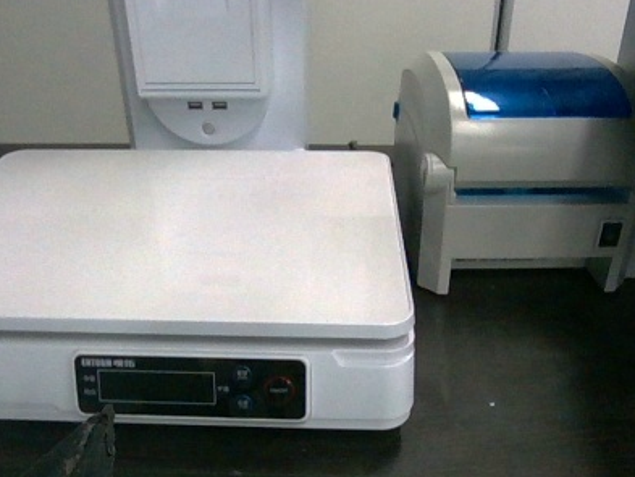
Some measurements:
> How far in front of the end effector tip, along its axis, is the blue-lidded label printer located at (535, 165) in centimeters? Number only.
39.4
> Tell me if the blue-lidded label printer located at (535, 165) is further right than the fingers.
Yes
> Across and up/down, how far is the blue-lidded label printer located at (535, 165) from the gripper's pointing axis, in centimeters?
right: 14.9 and down: 9.6
